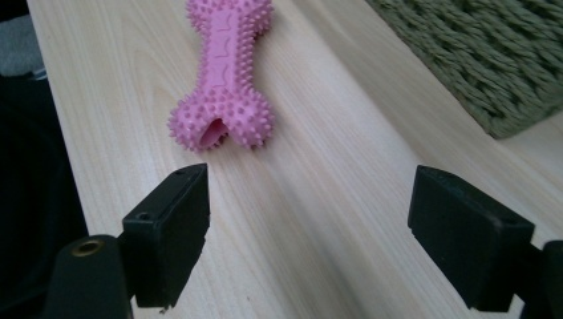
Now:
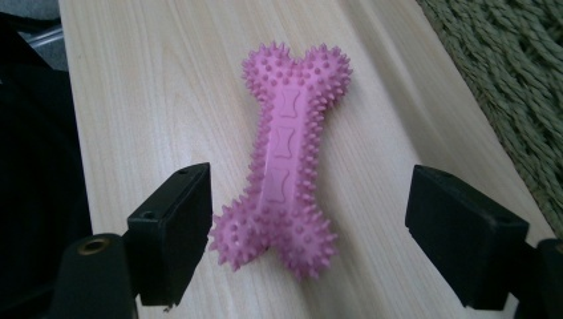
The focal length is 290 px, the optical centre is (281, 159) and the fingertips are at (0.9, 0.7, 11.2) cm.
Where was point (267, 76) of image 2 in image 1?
[204, 7]
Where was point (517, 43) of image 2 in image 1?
out of view
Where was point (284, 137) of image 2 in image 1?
[221, 43]
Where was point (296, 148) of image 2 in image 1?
[232, 48]
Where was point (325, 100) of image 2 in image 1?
[254, 20]
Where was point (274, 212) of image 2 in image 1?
[218, 92]
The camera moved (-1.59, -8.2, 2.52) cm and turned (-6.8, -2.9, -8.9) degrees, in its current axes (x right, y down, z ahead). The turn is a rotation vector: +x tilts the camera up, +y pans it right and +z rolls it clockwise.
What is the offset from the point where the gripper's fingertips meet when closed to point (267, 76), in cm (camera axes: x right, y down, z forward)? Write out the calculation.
In image 1: (204, 7)
Lens distortion: small
Without the rotation = (204, 7) rotated by (6.8, 2.9, 8.9) degrees = (243, -48)
Disparity in y = -48 − 76 = -124 px
Pixels from centre = -48 − 159 = -207 px
Depth = (focal length × move down − pixels from centre × move ahead) ÷ disparity = (290 × (-8.2) − (-207) × 2.52) ÷ (-124) = (-2378 − (-521.64)) ÷ (-124) = -1856.36 ÷ (-124) = 15.0 cm
Right of the camera = (x − centre x) × depth ÷ focal length = (267 − 281) × 15.0 ÷ 290 = -0.7 cm
Down from the camera = (y − centre y) × depth ÷ focal length = (76 − 159) × 15.0 ÷ 290 = -4.3 cm
Offset = (right, down, depth) − fingertips = (-0.7, -4.3, 15.0) − (0.9, 0.7, 11.2) = (-1.6, -5.0, 3.8) cm
Would closing now pinch that exact spot? no
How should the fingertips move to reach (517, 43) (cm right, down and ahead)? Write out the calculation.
In image 1: out of view, so can't triangulate
Estimated depth ≈ 12.6 cm
Right of the camera ≈ 10.4 cm
Down from the camera ≈ -5.1 cm
Offset = (right, down, depth) − fingertips = (10.4, -5.1, 12.6) − (0.9, 0.7, 11.2) = (9.5, -5.8, 1.4) cm
Would closing now pinch that exact spot? no
